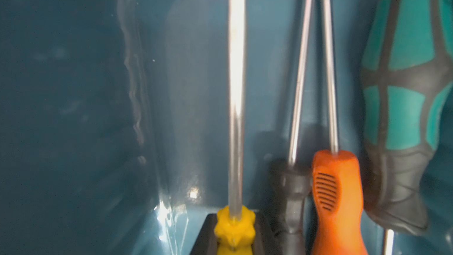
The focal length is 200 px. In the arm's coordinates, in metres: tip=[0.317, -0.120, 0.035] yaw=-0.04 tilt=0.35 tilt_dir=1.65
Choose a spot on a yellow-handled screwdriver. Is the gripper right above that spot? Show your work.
Yellow-handled screwdriver: pixel (235, 235)
Going straight down, the gripper lands at: (224, 216)
Error right in the image ≈ 0.006 m
Error up in the image ≈ 0.008 m, after correcting for the viewing angle (in raw pixels, the point is below the landing spot)
Image right, in the arm's axes = (cos(yaw), sin(yaw)) = (cos(-0.04), sin(-0.04)) = (0.999, -0.040)
Image up, in the arm's axes = (-sin(yaw), cos(yaw)) = (0.040, 0.999)
Move = error right × image right + error up × image up = 0.006 × (0.999, -0.040) + 0.008 × (0.040, 0.999) = (0.006, 0.008) m
Goal = tip + move = (0.317, -0.120) + (0.006, 0.008) = (0.323, -0.112) m
Length of the move = √(0.006² + 0.008²) = 0.010 m
Lined up (within 0.02 m)? 0.010 < 0.02, so yes
